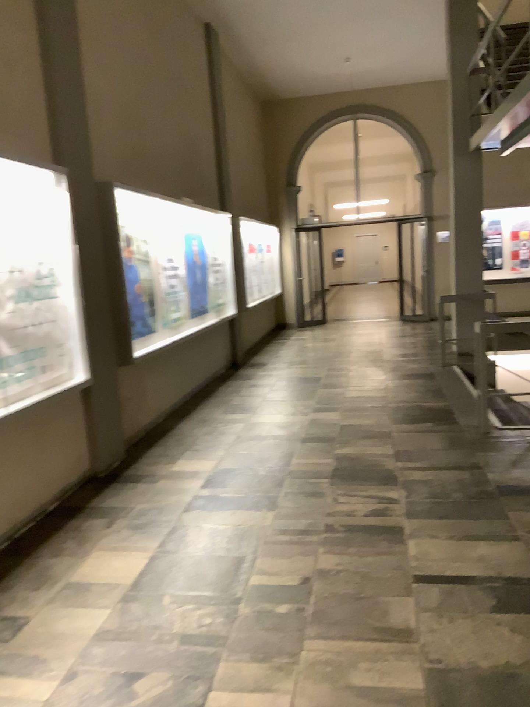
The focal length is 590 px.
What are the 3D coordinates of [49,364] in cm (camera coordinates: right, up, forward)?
(-141, -12, 389)

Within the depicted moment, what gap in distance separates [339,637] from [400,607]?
335 millimetres

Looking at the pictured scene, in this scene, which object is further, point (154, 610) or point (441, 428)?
point (441, 428)

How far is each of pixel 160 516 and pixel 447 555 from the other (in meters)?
1.71

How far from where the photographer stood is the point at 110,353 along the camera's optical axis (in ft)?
14.8

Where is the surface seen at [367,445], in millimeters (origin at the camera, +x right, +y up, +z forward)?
(816, -781, 4660)

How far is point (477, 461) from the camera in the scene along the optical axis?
13.4ft

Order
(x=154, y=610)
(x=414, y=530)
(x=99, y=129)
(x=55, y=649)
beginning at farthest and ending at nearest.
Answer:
(x=99, y=129) > (x=414, y=530) > (x=154, y=610) > (x=55, y=649)

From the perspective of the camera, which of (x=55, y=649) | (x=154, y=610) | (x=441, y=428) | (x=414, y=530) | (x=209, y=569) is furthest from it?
(x=441, y=428)

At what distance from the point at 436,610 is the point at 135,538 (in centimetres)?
171

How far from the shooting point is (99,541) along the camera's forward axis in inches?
133

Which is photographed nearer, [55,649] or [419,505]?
[55,649]

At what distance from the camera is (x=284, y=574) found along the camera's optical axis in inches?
113

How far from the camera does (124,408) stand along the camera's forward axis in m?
4.70

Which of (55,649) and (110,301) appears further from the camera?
(110,301)

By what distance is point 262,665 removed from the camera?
2230mm

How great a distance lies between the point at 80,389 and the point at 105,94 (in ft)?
7.51

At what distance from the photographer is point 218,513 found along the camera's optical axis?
363cm

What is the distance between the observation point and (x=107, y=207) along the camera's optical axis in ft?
14.9

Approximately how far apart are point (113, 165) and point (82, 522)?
2.70m

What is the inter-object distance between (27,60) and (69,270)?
140 centimetres

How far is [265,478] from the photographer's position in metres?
4.15

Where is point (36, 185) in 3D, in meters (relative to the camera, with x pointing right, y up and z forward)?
(-1.43, 1.01, 3.71)
